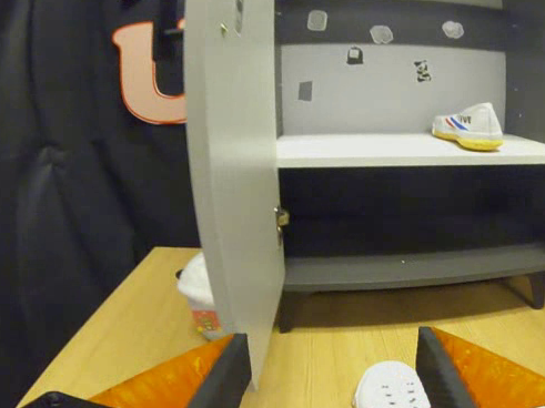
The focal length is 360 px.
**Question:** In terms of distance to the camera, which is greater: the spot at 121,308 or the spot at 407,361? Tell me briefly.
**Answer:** Farther: the spot at 121,308

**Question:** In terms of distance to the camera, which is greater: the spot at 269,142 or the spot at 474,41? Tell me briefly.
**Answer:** Farther: the spot at 474,41

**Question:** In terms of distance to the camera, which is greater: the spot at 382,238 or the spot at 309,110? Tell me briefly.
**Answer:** Farther: the spot at 309,110

